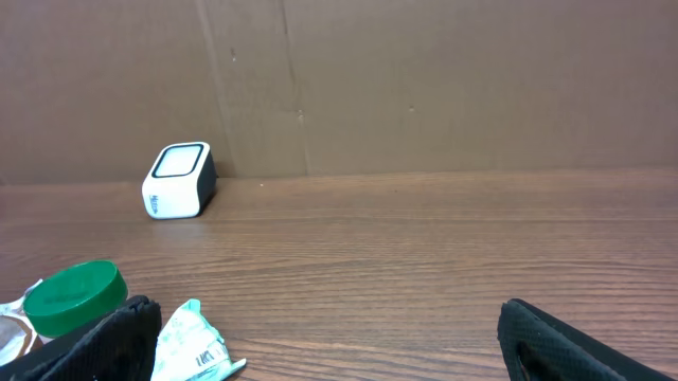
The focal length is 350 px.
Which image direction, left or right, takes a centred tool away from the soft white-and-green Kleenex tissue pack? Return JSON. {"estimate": "right"}
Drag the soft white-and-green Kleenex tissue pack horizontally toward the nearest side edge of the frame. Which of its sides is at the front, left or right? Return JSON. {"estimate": "left"}
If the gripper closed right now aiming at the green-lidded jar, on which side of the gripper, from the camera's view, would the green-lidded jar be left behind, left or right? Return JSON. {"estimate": "left"}
